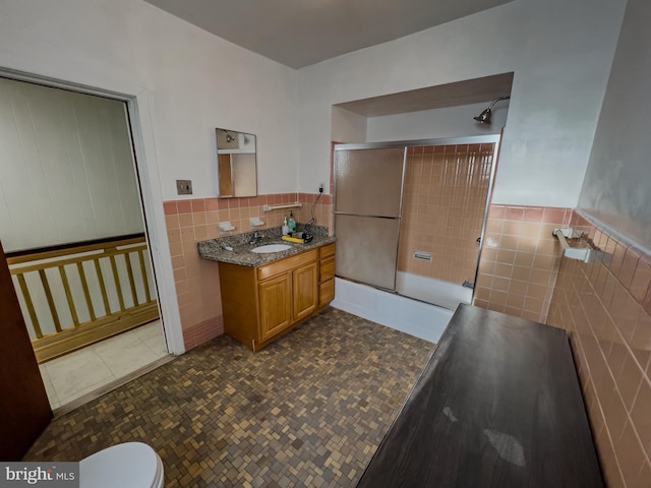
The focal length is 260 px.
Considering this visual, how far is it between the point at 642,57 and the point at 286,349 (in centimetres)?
262

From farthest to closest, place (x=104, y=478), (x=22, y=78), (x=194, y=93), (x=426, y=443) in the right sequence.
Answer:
(x=194, y=93) → (x=22, y=78) → (x=104, y=478) → (x=426, y=443)

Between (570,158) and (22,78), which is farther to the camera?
(570,158)

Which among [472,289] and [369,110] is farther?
[369,110]

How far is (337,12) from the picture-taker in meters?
1.79

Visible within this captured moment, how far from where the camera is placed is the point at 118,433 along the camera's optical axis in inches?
60.6

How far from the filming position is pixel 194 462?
1391mm

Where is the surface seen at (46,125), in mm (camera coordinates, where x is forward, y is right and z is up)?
(2111, -2240, 951)

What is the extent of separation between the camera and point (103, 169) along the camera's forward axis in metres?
2.44

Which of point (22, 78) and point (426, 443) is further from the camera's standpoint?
point (22, 78)

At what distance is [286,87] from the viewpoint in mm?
2686

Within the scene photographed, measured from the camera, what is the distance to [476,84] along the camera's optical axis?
2.00 m

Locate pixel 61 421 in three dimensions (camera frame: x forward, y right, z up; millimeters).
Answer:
(1602, -1607, -1080)

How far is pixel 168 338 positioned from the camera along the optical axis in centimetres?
218

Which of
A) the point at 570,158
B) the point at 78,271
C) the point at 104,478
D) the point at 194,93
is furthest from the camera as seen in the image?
the point at 78,271

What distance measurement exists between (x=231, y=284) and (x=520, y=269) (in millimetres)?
2234

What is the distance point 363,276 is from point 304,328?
32.1 inches

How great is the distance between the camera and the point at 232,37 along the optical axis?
2084 mm

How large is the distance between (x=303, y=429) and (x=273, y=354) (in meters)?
0.75

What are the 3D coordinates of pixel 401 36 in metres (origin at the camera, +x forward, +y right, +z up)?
(2.08, 0.60, 1.64)

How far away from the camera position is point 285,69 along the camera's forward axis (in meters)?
2.64

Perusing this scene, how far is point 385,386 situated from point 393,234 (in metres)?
1.31

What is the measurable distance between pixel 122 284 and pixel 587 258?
11.5 ft
